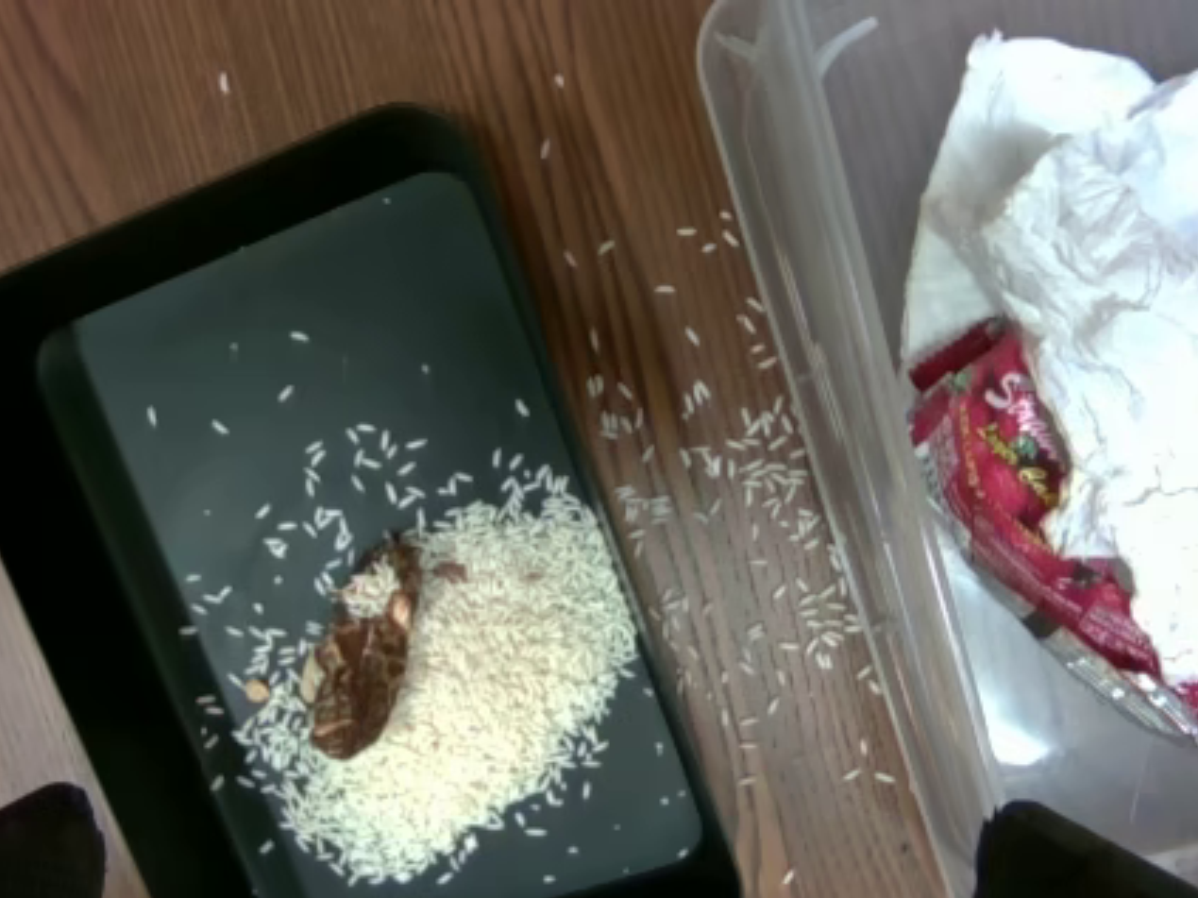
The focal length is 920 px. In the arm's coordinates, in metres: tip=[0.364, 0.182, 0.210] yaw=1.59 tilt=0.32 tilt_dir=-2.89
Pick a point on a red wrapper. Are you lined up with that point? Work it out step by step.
Red wrapper: pixel (984, 437)
Spot straight below the gripper: (593, 524)
Gap right in the picture ≈ 0.115 m
Gap up in the picture ≈ 0.032 m
Picture right, in the arm's axes = (cos(yaw), sin(yaw)) = (cos(1.59), sin(1.59)) = (-0.019, 1.000)
Picture up, in the arm's axes = (-sin(yaw), cos(yaw)) = (-1.000, -0.019)
Move = gap right × picture right + gap up × picture up = 0.115 × (-0.019, 1.000) + 0.032 × (-1.000, -0.019) = (-0.034, 0.114) m
Target = tip + move = (0.364, 0.182) + (-0.034, 0.114) = (0.330, 0.296) m
Length of the move = √((-0.034)² + 0.114²) = 0.119 m
Lined up (within 0.02 m)? 0.119 ≥ 0.02, so no
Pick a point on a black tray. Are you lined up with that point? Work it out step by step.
Black tray: pixel (344, 239)
Spot straight below the gripper: (593, 524)
Gap right in the picture ≈ -0.082 m
Gap up in the picture ≈ 0.093 m
Picture right, in the arm's axes = (cos(yaw), sin(yaw)) = (cos(1.59), sin(1.59)) = (-0.019, 1.000)
Picture up, in the arm's axes = (-sin(yaw), cos(yaw)) = (-1.000, -0.019)
Move = gap right × picture right + gap up × picture up = -0.082 × (-0.019, 1.000) + 0.093 × (-1.000, -0.019) = (-0.091, -0.084) m
Target = tip + move = (0.364, 0.182) + (-0.091, -0.084) = (0.273, 0.098) m
Length of the move = √((-0.091)² + (-0.084)²) = 0.124 m
Lined up (within 0.02 m)? 0.124 ≥ 0.02, so no
